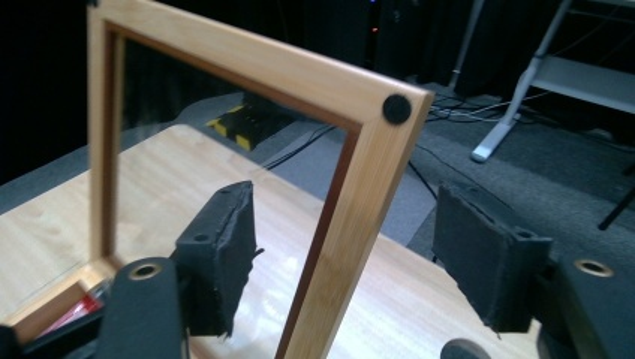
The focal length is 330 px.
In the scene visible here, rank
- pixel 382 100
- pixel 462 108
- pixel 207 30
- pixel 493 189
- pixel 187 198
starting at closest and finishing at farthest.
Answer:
pixel 382 100
pixel 207 30
pixel 187 198
pixel 493 189
pixel 462 108

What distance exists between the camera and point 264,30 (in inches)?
53.68

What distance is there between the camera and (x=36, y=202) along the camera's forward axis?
0.44 m

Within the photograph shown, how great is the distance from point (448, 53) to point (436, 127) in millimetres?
505

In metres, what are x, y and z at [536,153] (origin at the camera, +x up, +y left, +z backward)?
(0.124, -1.042, -1.532)

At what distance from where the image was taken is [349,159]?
0.422 feet

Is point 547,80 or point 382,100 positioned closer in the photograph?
point 382,100

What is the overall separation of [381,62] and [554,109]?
3.152ft

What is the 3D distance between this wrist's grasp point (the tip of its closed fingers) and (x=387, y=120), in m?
0.03

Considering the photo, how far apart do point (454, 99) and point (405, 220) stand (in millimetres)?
990

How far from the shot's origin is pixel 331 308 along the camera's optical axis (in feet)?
0.49

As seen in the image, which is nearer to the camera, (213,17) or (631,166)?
(213,17)

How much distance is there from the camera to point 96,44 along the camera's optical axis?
0.699ft

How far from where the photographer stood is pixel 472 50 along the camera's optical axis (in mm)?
1729

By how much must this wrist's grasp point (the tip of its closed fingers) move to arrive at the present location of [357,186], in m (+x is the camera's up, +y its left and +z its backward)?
(0.004, -0.007, -0.017)

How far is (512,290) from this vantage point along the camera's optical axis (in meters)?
0.07

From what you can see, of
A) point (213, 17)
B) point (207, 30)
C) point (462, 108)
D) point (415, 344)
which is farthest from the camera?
point (462, 108)

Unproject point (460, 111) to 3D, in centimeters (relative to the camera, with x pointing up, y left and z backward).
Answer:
(37.3, -78.7, -177.9)

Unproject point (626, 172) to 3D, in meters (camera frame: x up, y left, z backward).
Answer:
(0.029, -1.369, -1.430)

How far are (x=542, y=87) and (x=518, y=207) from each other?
61.5cm

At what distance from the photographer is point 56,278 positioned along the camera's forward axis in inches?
14.10

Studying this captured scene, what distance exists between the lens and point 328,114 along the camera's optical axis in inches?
5.17

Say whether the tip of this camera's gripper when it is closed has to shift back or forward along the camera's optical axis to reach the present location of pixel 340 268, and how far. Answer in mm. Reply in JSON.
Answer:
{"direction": "forward", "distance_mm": 29}

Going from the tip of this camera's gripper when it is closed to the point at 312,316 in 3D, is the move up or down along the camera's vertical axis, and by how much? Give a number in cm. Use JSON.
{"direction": "down", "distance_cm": 5.9}

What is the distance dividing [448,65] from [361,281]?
6.118 feet

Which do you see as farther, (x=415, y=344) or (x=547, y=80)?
(x=547, y=80)

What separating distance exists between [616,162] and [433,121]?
2.711 ft
